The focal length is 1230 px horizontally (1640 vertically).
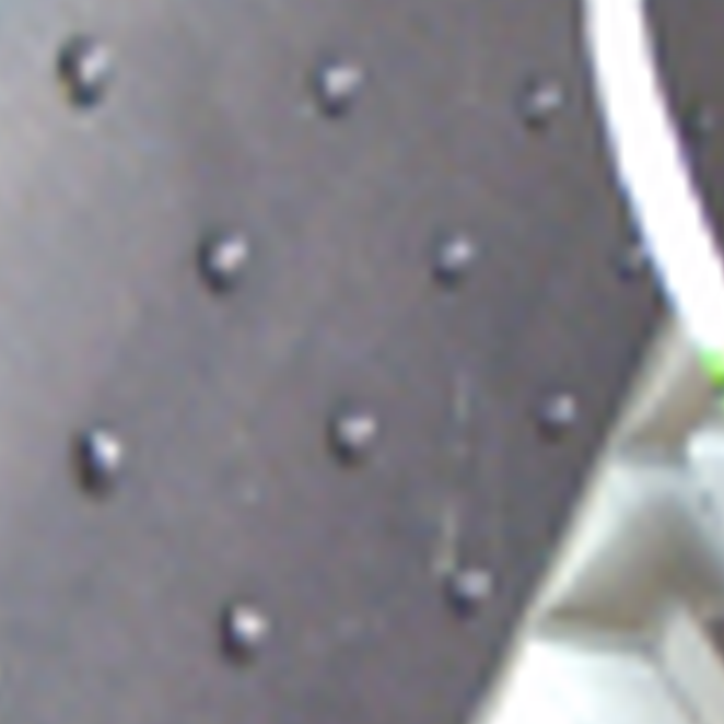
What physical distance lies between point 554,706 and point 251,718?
0.05 metres

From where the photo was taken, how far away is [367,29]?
0.540ft

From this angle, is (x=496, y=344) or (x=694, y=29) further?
(x=694, y=29)

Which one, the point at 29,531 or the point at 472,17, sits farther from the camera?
the point at 472,17

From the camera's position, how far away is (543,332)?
17.8 centimetres

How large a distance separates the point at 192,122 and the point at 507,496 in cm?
6.0

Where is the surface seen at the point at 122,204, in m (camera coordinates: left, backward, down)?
(0.029, -0.146, -0.014)

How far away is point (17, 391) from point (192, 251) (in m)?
0.03

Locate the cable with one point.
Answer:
[624,40]

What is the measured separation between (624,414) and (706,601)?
0.03 m

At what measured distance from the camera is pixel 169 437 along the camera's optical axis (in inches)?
5.80

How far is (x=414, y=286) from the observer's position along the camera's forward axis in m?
0.17

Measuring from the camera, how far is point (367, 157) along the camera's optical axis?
0.16 meters

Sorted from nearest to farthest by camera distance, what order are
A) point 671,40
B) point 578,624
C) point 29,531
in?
point 29,531
point 578,624
point 671,40

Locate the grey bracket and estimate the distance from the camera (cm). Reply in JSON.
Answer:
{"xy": [624, 694], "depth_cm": 16.2}

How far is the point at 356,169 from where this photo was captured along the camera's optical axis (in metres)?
0.16

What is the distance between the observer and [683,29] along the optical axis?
19.7 centimetres

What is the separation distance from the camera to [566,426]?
180 mm

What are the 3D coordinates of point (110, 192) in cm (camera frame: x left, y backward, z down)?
(3.0, -14.5, -1.5)
